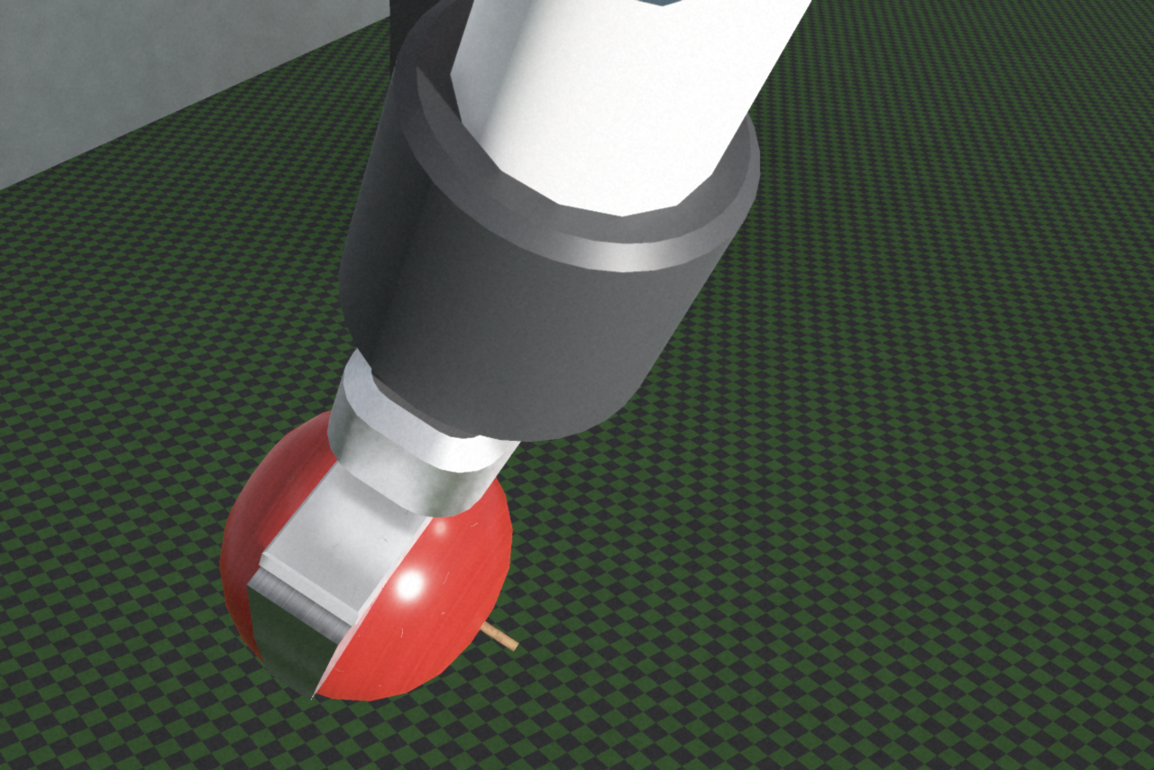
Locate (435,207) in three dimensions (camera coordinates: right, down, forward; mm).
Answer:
(-21, -27, 220)

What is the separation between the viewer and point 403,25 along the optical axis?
3.165 metres

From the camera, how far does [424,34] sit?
0.751ft

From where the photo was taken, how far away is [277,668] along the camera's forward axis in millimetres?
319

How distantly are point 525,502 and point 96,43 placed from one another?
1.808m

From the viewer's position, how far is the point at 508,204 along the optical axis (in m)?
0.215

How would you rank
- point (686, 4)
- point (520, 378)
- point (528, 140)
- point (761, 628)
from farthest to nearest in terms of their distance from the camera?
1. point (761, 628)
2. point (520, 378)
3. point (528, 140)
4. point (686, 4)

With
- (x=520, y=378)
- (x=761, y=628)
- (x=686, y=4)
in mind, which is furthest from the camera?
(x=761, y=628)

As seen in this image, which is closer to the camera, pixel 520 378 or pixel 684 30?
pixel 684 30

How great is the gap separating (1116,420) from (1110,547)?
423 millimetres

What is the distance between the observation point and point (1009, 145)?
389.3cm

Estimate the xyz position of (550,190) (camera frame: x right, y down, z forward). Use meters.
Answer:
(-0.004, -0.029, 0.217)

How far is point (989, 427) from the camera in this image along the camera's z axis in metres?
2.600

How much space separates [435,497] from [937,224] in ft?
10.727

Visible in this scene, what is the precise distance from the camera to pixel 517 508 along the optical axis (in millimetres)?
2295

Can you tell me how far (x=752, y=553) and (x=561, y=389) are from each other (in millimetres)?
2020

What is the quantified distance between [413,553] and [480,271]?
126mm

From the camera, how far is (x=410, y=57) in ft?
0.743

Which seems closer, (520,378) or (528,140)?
(528,140)

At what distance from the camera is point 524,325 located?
0.753 feet

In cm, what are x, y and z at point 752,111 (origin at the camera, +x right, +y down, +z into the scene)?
(48.3, -75.4, 401.1)

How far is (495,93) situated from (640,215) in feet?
0.095

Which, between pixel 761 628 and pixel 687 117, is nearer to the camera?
pixel 687 117
